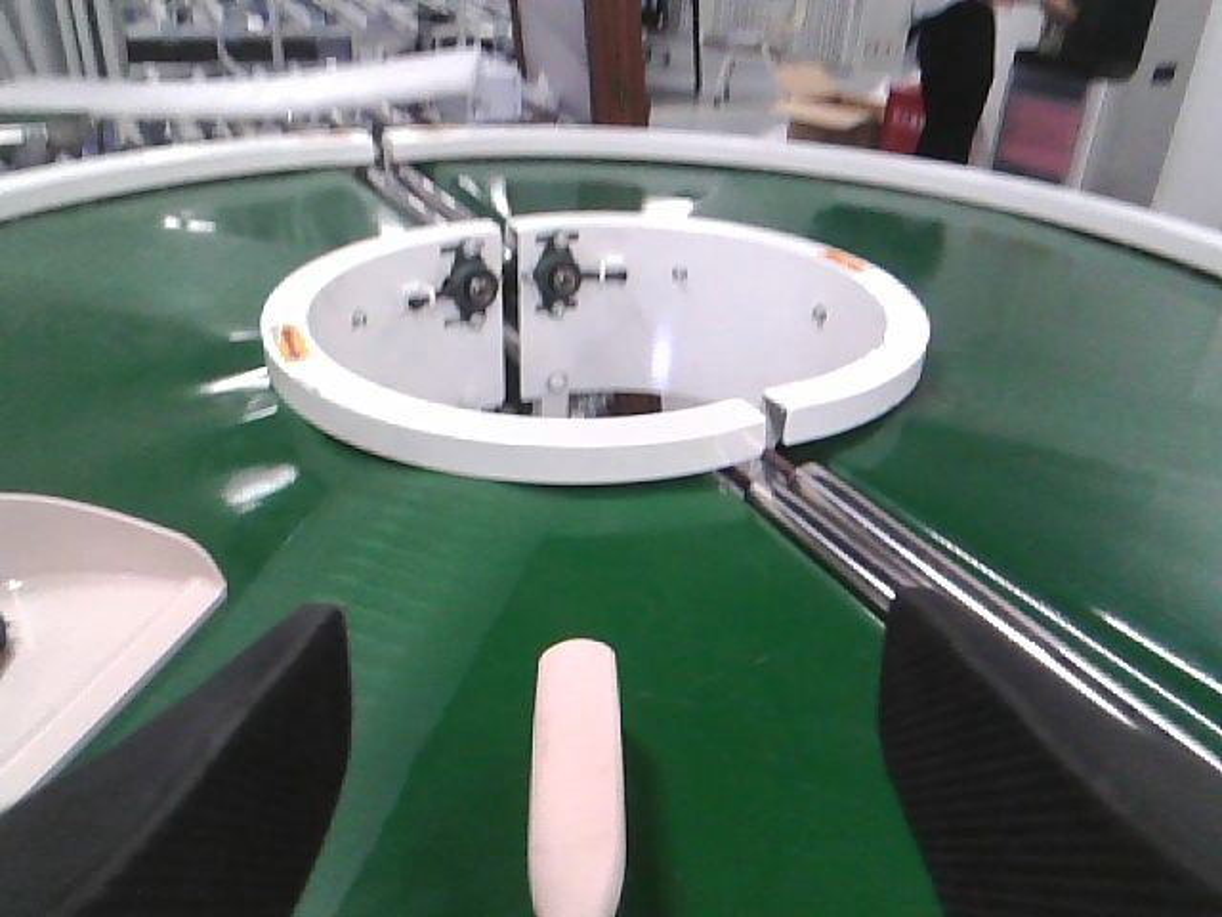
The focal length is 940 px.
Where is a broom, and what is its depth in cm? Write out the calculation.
Position in the image: (577, 776)
Endpoints: (529, 777), (623, 777)
Size in pixels = 623 - 529 = 94 px
Real size ~ 3.9 cm
Distance from the camera = focal length * real size / size in pixels = 940 * 3.9 / 94 = 39.0 cm
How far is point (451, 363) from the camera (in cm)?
113.6
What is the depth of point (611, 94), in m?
2.044
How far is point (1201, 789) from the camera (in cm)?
8.0
